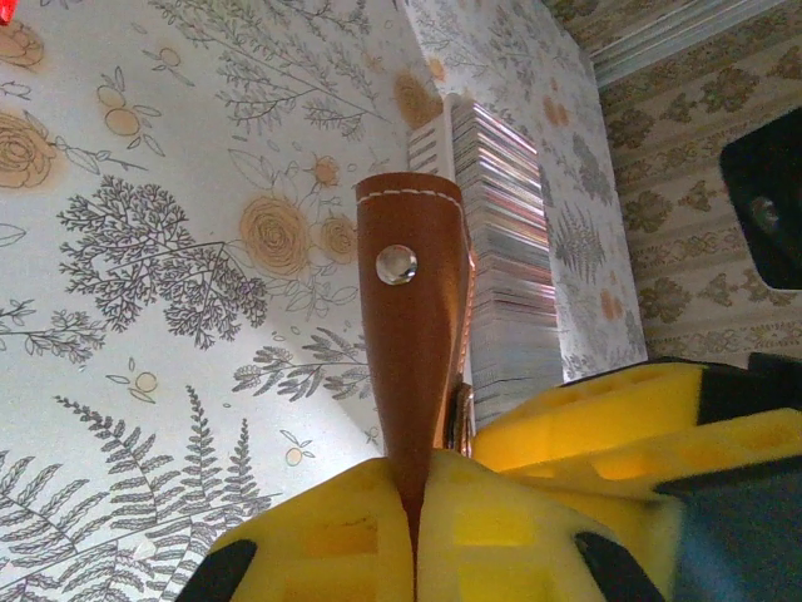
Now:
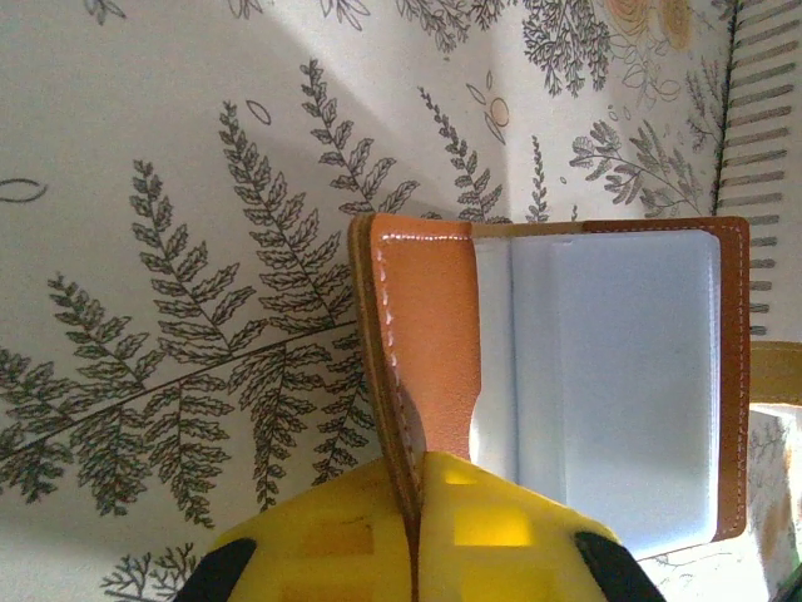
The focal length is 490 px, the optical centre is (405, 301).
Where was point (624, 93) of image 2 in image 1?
[290, 317]
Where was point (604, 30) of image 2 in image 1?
[258, 282]
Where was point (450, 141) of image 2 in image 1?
[93, 422]
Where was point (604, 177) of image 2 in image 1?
[276, 386]
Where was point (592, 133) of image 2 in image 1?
[255, 359]
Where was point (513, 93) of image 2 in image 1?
[159, 363]
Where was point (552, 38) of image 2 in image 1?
[198, 310]
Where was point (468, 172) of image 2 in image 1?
[115, 437]
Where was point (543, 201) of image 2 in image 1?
[205, 428]
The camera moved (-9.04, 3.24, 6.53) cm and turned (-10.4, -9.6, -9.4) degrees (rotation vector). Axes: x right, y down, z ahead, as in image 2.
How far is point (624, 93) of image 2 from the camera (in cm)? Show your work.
Same point in image 1: (290, 317)
Lens distortion: small
Corrected for the turn = (290, 317) rotated by (10.4, 9.6, 9.4) degrees = (379, 216)
Parallax in x = 379 - 624 = -245 px
Pixels from centre = 379 - 405 = -26 px
Depth = (focal length * move right - pixels from centre * move ahead) / parallax = (490 * (-9.04) - (-26) * 6.53) / (-245) = (-4429.6 - (-169.78)) / (-245) = -4259.82 / (-245) = 17.4 cm
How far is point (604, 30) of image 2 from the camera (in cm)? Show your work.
Same point in image 1: (258, 282)
Lens distortion: small
Corrected for the turn = (258, 282) rotated by (10.4, 9.6, 9.4) degrees = (353, 177)
Parallax in x = 353 - 604 = -251 px
Pixels from centre = 353 - 405 = -52 px
Depth = (focal length * move right - pixels from centre * move ahead) / parallax = (490 * (-9.04) - (-52) * 6.53) / (-251) = (-4429.6 - (-339.56)) / (-251) = -4090.04 / (-251) = 16.3 cm
